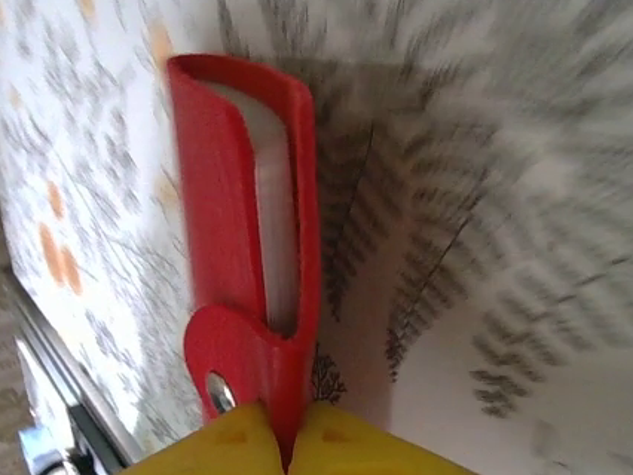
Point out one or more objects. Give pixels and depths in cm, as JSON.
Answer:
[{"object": "tabletop", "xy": [511, 83], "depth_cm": 8.0}, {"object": "card holder", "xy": [244, 202], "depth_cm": 9.4}]

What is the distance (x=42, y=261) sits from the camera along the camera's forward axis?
36.1 cm

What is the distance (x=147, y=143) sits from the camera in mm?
180

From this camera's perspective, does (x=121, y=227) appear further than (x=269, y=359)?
Yes

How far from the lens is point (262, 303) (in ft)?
0.312

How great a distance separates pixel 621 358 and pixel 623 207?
21mm

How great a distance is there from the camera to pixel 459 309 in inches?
3.87

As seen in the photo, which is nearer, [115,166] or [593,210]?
[593,210]

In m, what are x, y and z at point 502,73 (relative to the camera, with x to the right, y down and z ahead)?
(0.026, -0.023, 0.081)

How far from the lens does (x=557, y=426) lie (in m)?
0.090

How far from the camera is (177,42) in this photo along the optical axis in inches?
5.86

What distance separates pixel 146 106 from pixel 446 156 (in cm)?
11.3

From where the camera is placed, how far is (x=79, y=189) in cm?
25.4

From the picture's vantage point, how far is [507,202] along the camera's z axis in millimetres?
86

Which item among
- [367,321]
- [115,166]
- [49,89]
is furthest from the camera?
[49,89]

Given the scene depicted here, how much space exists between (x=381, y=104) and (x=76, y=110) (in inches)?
6.77

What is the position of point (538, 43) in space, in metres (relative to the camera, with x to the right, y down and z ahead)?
(0.029, -0.025, 0.076)
